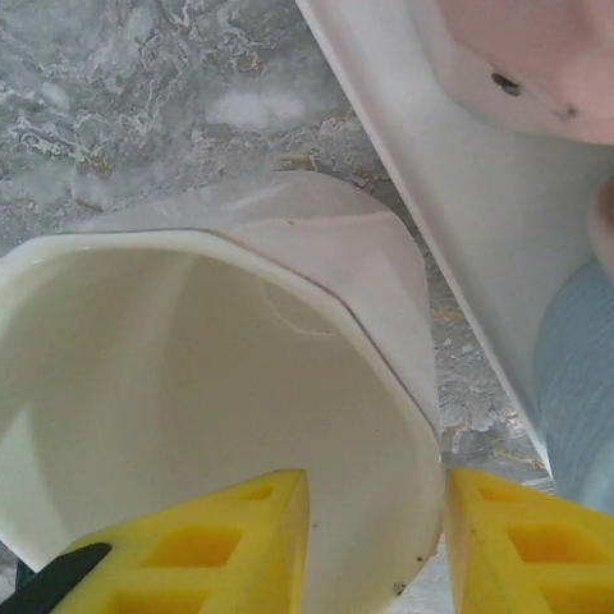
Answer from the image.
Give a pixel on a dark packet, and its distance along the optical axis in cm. I can't tell, because I don't see any dark packet.
